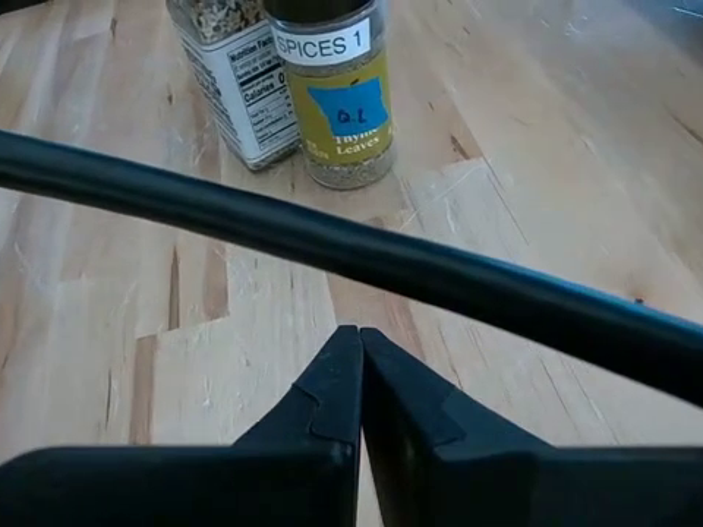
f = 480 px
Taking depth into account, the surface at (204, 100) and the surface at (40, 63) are 171mm apart.
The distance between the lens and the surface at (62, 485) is 33mm.
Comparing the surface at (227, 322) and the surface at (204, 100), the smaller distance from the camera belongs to the surface at (227, 322).
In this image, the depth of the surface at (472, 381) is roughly 169mm.
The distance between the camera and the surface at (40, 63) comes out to 350mm.
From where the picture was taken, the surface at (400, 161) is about 237mm away.
